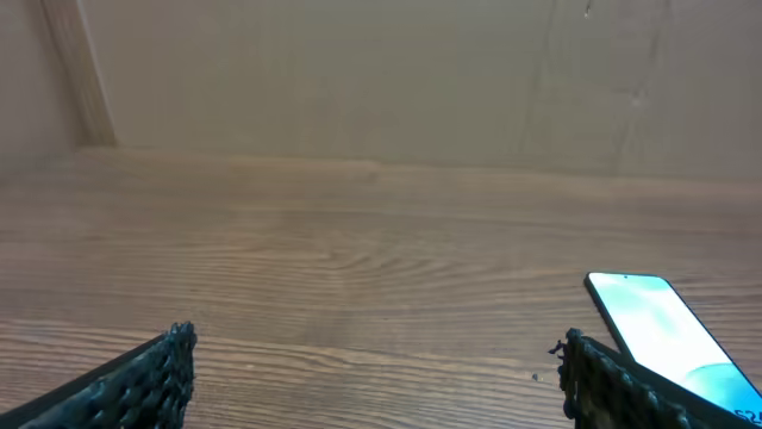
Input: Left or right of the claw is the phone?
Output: right
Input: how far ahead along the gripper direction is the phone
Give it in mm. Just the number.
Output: 160
